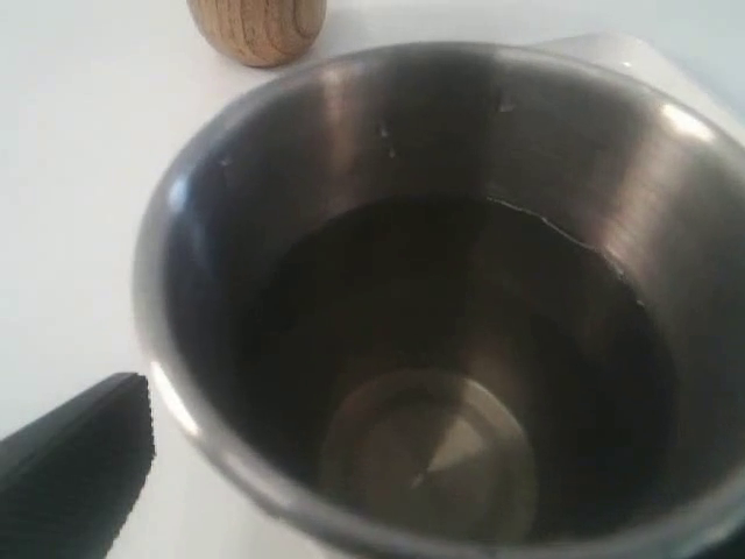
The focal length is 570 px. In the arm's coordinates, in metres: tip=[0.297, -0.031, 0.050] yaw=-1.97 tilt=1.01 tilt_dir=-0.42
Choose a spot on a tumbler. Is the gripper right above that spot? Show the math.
Tumbler: at (467, 150)
Where the gripper would land: (372, 477)
Error right in the image ≈ 0.017 m
Error up in the image ≈ 0.041 m
Image right, in the arm's axes = (cos(yaw), sin(yaw)) = (cos(-1.97), sin(-1.97)) = (-0.389, -0.921)
Image up, in the arm's axes = (-sin(yaw), cos(yaw)) = (0.921, -0.389)
Move = error right × image right + error up × image up = 0.017 × (-0.389, -0.921) + 0.041 × (0.921, -0.389) = (0.031, -0.032) m
New position = tip + move = (0.297, -0.031) + (0.031, -0.032) = (0.328, -0.063) m
Length of the move = √(0.031² + (-0.032)²) = 0.045 m
Lined up (within 0.02 m)? 0.045 ≥ 0.02, so no
